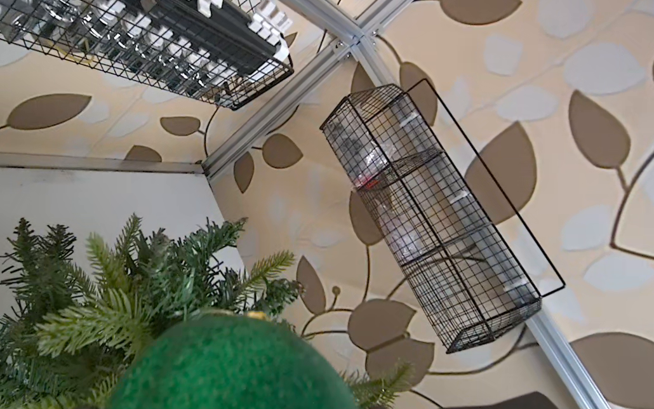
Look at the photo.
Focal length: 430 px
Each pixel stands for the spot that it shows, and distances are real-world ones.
The estimated distance from the spot at pixel <364, 176> to the spot at pixel <560, 213> is 0.28 metres.
The spot at pixel <340, 307> sits 0.85 metres from the camera.
The camera is separated from the spot at pixel <364, 176> by 0.64 metres.
The estimated depth of the spot at pixel <524, 120> from the camera is 0.71 metres.
Seen from the camera, the spot at pixel <559, 133> lies at a depth of 0.70 metres.
Looking at the spot at pixel <315, 126> and the spot at pixel <560, 213>, the camera sits closer to the spot at pixel <560, 213>.
The spot at pixel <180, 87> appears at a camera distance of 0.38 metres.
The vector from the spot at pixel <315, 126> to the spot at pixel <340, 307> has a length of 0.33 metres.
